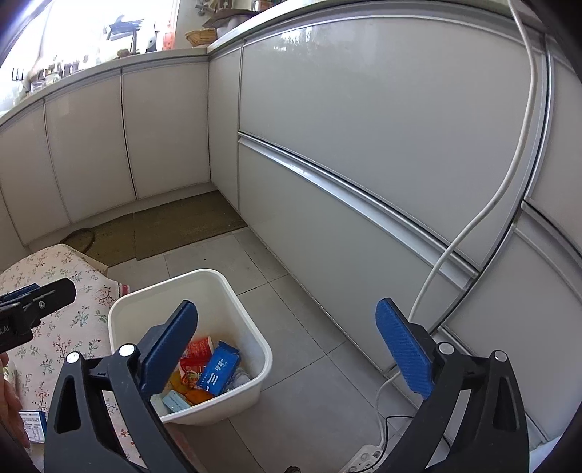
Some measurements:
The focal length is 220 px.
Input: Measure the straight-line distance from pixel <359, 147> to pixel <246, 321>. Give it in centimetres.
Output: About 32 cm
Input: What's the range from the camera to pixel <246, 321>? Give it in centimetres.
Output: About 31 cm
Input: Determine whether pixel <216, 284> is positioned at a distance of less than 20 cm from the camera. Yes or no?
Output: No
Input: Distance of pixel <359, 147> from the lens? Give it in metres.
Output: About 0.32 m
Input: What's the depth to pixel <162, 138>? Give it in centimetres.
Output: About 84 cm
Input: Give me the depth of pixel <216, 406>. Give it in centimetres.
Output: About 23 cm
